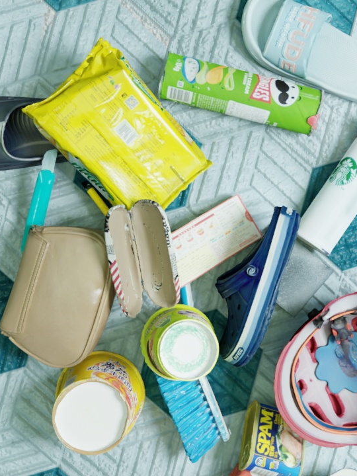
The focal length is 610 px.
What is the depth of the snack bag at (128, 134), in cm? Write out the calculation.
Edges: (67, 78), (176, 197)
Physical size across the line of sight: about 22.8 cm
Apparent size = sqrt((176 - 67)^2 + (197 - 78)^2) = 161 px
Depth = focal length * physical size / apparent size = 610 * 22.8 / 161 = 86.4 cm
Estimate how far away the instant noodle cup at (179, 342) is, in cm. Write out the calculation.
Edges: (140, 342), (218, 342)
Physical size across the line of sight: about 10.8 cm
Apparent size = 218 - 140 = 78 px
Depth = focal length * physical size / apparent size = 610 * 10.8 / 78 = 84.5 cm
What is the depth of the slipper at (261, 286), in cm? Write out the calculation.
Edges: (278, 206), (230, 363)
Physical size across the line of sight: about 23.6 cm
Apparent size = sqrt((278 - 230)^2 + (363 - 206)^2) = 164 px
Depth = focal length * physical size / apparent size = 610 * 23.6 / 164 = 87.8 cm
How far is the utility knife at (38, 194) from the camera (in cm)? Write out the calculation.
Edges: (46, 151), (22, 251)
Physical size across the line of sight: about 15.1 cm
Apparent size = sqrt((46 - 22)^2 + (251 - 151)^2) = 103 px
Depth = focal length * physical size / apparent size = 610 * 15.1 / 103 = 89.4 cm
